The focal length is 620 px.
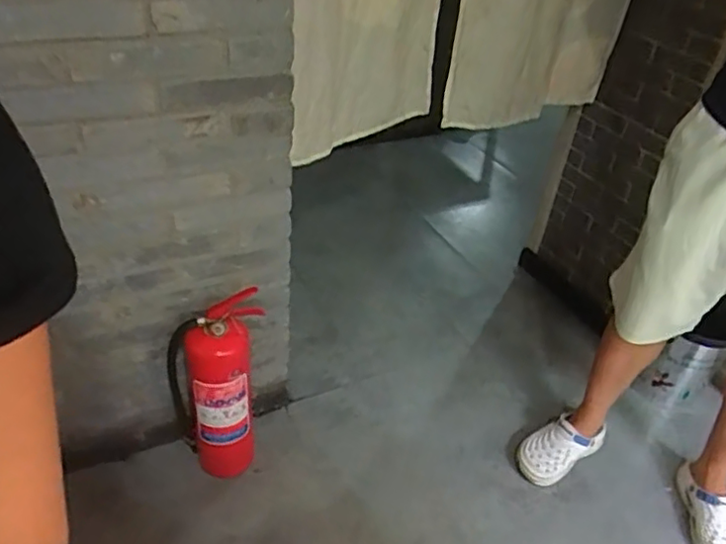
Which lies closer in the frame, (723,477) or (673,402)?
(723,477)

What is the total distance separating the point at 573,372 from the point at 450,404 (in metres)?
0.404

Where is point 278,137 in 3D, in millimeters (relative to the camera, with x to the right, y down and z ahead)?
(-155, -245, 1130)

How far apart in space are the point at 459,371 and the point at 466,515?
45.1 cm

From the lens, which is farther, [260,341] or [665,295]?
[260,341]

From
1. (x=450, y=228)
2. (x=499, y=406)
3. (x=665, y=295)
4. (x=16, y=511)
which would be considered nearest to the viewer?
(x=16, y=511)

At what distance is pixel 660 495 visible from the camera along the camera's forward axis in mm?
1511

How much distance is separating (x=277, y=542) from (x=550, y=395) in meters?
0.843

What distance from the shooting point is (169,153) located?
1087 millimetres

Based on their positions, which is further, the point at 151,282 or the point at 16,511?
the point at 151,282

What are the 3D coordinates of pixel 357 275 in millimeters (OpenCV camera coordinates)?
(-18, 12, 2084)

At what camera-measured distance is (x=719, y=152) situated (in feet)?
3.500

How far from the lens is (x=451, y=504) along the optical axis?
55.91 inches

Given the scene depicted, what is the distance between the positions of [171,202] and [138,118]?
0.604 feet

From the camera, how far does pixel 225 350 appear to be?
1.229 metres

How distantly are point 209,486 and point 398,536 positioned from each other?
17.45 inches

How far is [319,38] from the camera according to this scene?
3.990ft

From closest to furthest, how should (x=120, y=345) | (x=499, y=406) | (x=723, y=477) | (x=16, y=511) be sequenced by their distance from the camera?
(x=16, y=511), (x=120, y=345), (x=723, y=477), (x=499, y=406)

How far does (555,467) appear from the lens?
4.920 ft

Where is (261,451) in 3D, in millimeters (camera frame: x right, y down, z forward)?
(-245, 433, 1491)

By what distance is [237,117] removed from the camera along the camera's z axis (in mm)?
1075

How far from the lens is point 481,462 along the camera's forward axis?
152.2 centimetres

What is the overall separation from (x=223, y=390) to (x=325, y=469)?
1.243 ft
